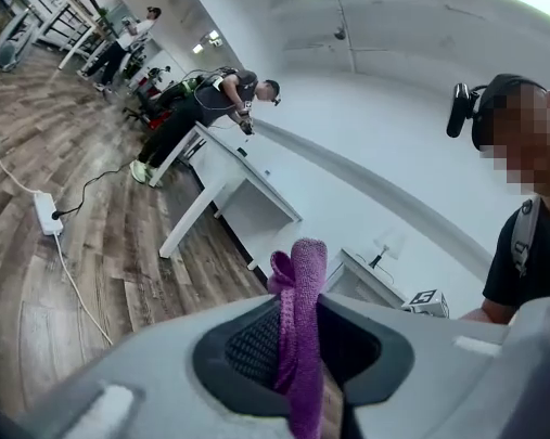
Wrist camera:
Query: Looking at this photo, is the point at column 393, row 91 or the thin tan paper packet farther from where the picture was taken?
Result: The camera can't see the thin tan paper packet from here.
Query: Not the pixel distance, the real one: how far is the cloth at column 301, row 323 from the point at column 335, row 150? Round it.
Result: 6 ft
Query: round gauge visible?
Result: No
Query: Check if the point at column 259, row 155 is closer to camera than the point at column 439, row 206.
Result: No
